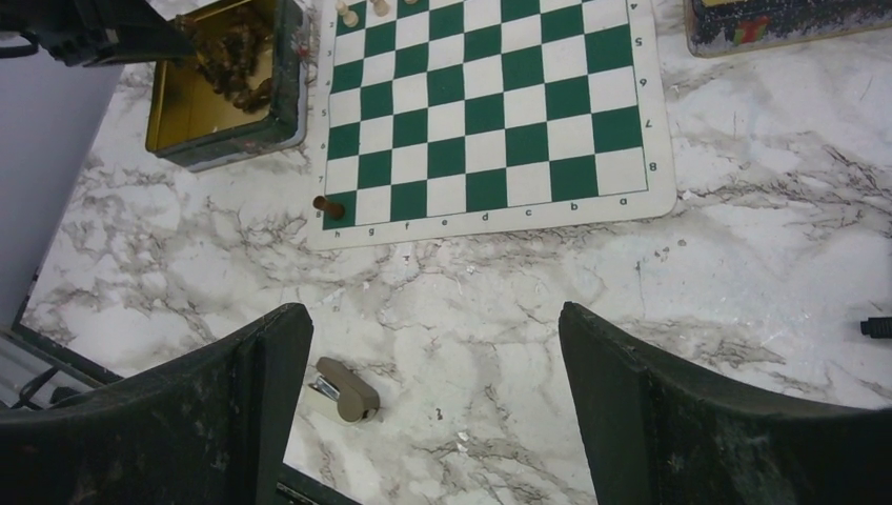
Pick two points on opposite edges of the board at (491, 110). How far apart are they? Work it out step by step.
True span: about 33.8 cm
Endpoints: (310, 127), (662, 95)
Apparent span = sqrt((662 - 310)^2 + (127 - 95)^2) = 353 px
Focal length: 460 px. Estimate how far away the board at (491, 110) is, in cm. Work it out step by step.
Depth = focal length * true span / apparent span = 460 * 33.8 / 353 = 44.0 cm
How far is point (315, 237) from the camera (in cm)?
45.3
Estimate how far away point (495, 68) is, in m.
0.42
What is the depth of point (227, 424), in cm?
9.5
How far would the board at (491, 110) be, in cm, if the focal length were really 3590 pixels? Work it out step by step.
Depth = focal length * true span / apparent span = 3590 * 33.8 / 353 = 343.7 cm
